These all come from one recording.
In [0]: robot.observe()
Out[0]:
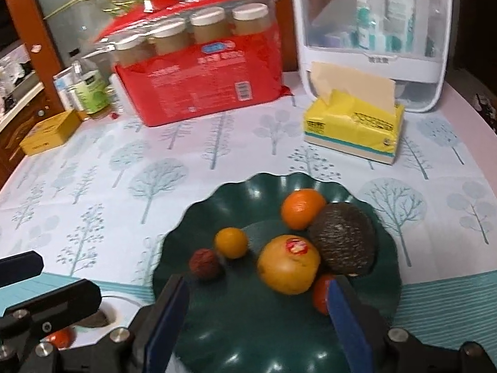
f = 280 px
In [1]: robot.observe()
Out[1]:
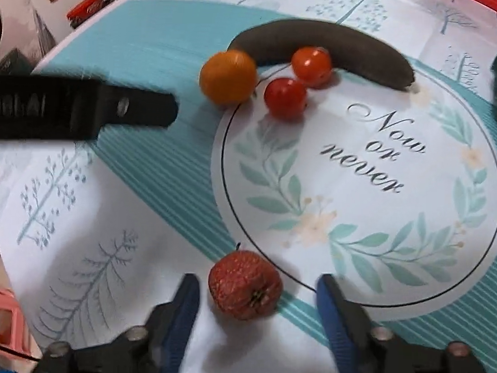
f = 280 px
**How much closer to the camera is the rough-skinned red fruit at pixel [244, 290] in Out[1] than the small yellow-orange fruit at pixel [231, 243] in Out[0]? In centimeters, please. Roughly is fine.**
16

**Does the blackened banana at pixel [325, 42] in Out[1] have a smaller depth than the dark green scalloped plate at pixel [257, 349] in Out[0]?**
Yes

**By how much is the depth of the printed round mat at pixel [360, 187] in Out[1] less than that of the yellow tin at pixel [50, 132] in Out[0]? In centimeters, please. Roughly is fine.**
38

